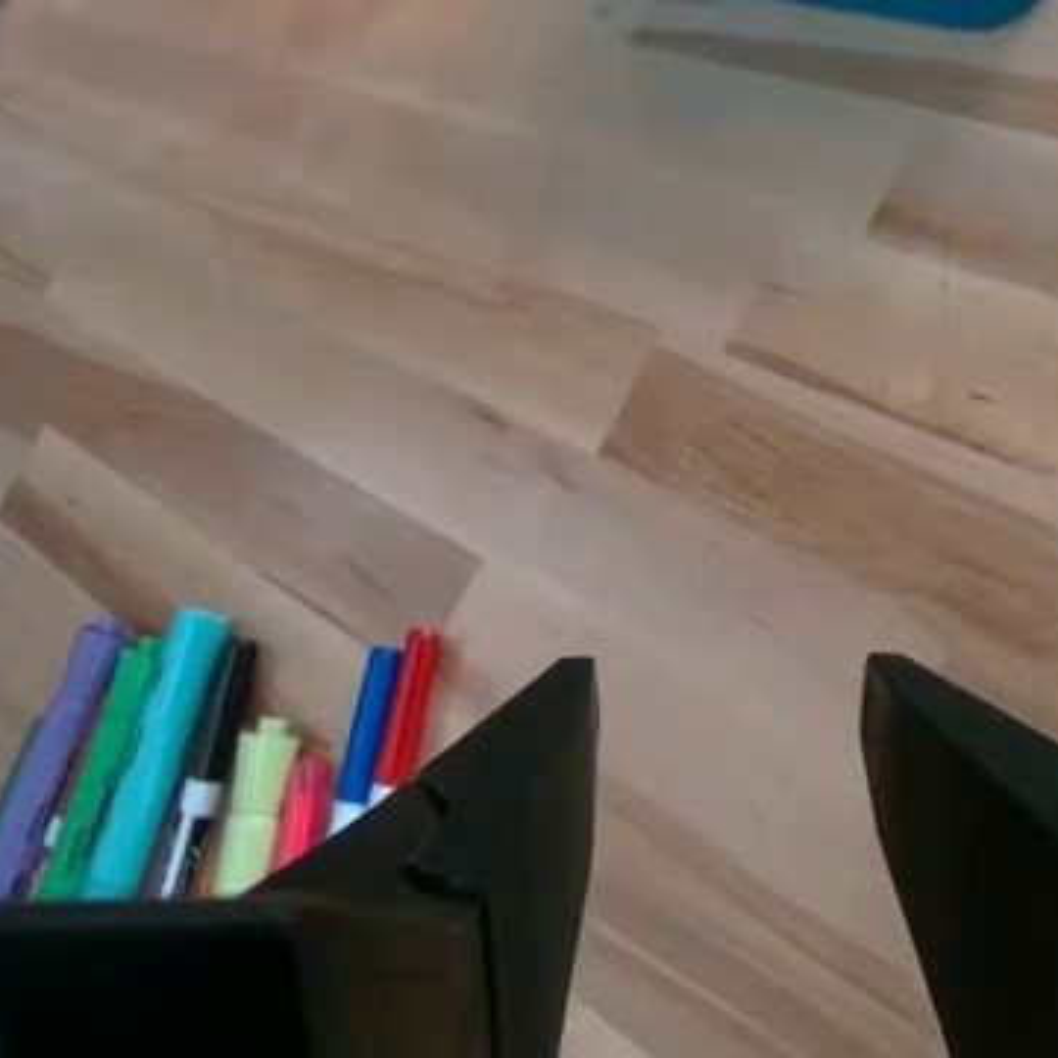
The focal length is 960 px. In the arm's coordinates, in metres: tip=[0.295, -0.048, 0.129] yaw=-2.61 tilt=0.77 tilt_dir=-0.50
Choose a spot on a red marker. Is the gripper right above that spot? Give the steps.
Red marker: at (407, 724)
Where the gripper would land: (949, 754)
Gap right in the image ≈ -0.156 m
Gap up in the image ≈ 0.011 m
Image right, in the arm's axes = (cos(yaw), sin(yaw)) = (cos(-2.61), sin(-2.61)) = (-0.862, -0.507)
Image up, in the arm's axes = (-sin(yaw), cos(yaw)) = (0.507, -0.862)
Move = gap right × image right + gap up × image up = -0.156 × (-0.862, -0.507) + 0.011 × (0.507, -0.862) = (0.140, 0.070) m
New position = tip + move = (0.295, -0.048) + (0.140, 0.070) = (0.435, 0.022) m
Distance to move = √(0.140² + 0.070²) = 0.157 m
Lined up (within 0.02 m)? 0.157 ≥ 0.02, so no
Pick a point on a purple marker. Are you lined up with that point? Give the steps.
Purple marker: at (27, 806)
Where the gripper would land: (949, 754)
Gap right in the image ≈ -0.313 m
Gap up in the image ≈ -0.015 m
Image right, in the arm's axes = (cos(yaw), sin(yaw)) = (cos(-2.61), sin(-2.61)) = (-0.862, -0.507)
Image up, in the arm's axes = (-sin(yaw), cos(yaw)) = (0.507, -0.862)
Move = gap right × image right + gap up × image up = -0.313 × (-0.862, -0.507) + (-0.015) × (0.507, -0.862) = (0.262, 0.172) m
New position = tip + move = (0.295, -0.048) + (0.262, 0.172) = (0.557, 0.124) m
Distance to move = √(0.262² + 0.172²) = 0.313 m
Lined up (within 0.02 m)? 0.313 ≥ 0.02, so no
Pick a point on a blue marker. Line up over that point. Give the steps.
Blue marker: at (386, 659)
Where the gripper would land: (949, 754)
Gap right in the image ≈ -0.163 m
Gap up in the image ≈ 0.030 m
Image right, in the arm's axes = (cos(yaw), sin(yaw)) = (cos(-2.61), sin(-2.61)) = (-0.862, -0.507)
Image up, in the arm's axes = (-sin(yaw), cos(yaw)) = (0.507, -0.862)
Move = gap right × image right + gap up × image up = -0.163 × (-0.862, -0.507) + 0.030 × (0.507, -0.862) = (0.156, 0.057) m
New position = tip + move = (0.295, -0.048) + (0.156, 0.057) = (0.451, 0.009) m
Distance to move = √(0.156² + 0.057²) = 0.166 m
Lined up before moving (within 0.02 m)? 0.166 ≥ 0.02, so no
